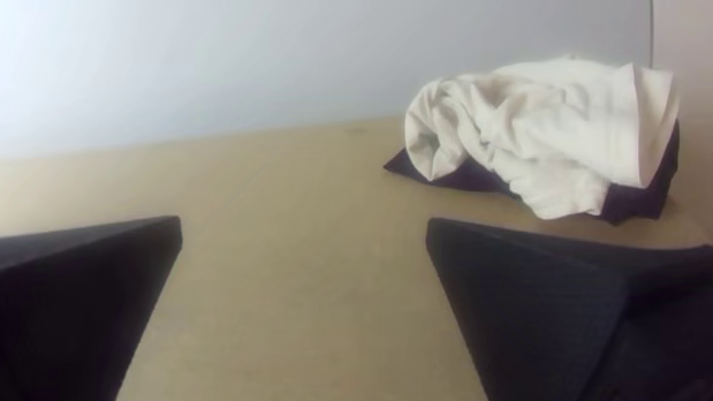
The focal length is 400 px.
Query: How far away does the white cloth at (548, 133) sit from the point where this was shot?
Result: 275 mm
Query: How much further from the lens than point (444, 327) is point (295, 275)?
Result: 61 mm
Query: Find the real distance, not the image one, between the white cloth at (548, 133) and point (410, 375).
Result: 197 mm
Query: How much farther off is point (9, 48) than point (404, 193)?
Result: 206 mm
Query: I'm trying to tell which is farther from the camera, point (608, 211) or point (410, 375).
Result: point (608, 211)
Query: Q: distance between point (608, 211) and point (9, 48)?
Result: 1081 mm
